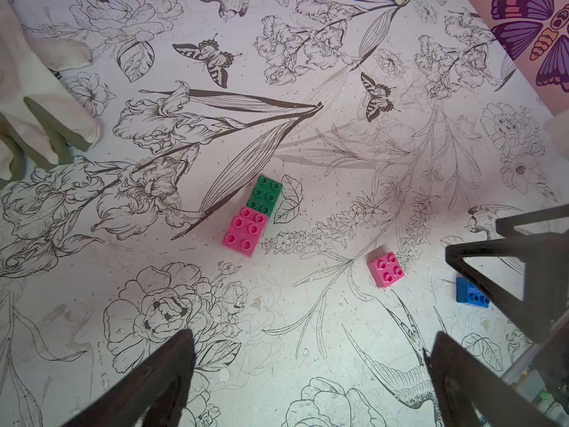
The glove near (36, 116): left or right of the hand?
left
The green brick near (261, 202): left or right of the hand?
left
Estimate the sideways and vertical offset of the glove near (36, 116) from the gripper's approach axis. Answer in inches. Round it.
left by 12 in and up by 2 in
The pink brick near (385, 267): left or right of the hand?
right
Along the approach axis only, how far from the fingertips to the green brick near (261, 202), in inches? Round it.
8 in
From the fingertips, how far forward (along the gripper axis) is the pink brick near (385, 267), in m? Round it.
0.17 m
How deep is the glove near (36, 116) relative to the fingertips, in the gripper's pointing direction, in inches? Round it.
9 in
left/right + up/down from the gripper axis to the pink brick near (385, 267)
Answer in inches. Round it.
right by 3 in and down by 4 in
